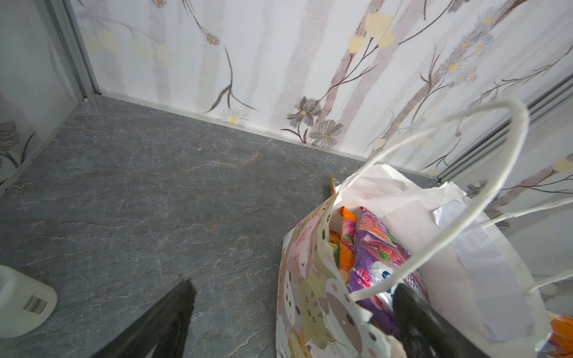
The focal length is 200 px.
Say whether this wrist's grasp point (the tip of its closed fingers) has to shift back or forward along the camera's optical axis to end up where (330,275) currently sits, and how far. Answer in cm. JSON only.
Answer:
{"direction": "forward", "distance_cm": 3.9}

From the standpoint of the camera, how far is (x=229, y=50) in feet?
1.44

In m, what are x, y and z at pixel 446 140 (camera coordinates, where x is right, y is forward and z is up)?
(0.563, 0.735, 0.125)

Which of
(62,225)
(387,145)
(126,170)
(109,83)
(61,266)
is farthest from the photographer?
(387,145)

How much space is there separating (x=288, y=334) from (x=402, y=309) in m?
0.18

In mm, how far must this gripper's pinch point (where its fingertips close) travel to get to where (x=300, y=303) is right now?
110

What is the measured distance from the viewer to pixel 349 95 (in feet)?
1.83

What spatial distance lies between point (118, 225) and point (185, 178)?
0.412 feet

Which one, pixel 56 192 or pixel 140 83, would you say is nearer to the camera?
pixel 56 192

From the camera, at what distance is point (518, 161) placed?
66.6cm

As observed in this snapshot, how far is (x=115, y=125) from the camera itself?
407mm

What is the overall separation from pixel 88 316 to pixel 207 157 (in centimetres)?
29.3

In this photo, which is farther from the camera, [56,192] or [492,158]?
[492,158]

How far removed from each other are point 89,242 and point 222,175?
22.3 centimetres

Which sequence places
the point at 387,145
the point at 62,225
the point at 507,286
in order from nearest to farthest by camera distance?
the point at 507,286 < the point at 62,225 < the point at 387,145

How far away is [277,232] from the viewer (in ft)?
1.34

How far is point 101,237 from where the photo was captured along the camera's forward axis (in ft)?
0.97

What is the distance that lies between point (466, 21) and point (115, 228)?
0.80 metres

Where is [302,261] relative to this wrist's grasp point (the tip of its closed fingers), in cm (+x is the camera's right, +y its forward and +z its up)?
(0.9, 8.7, -2.1)

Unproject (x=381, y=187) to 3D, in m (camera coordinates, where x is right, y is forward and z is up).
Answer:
(0.112, 0.254, -0.012)

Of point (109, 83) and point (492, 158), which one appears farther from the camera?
point (492, 158)

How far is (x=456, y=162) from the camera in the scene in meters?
0.82

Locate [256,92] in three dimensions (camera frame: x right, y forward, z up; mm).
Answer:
(-94, 518, 204)

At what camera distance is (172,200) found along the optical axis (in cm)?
36.5

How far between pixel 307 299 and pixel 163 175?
35.3 centimetres

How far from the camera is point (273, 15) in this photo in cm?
40.4

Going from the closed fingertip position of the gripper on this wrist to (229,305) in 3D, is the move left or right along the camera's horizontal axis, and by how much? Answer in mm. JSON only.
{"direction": "left", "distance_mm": 97}
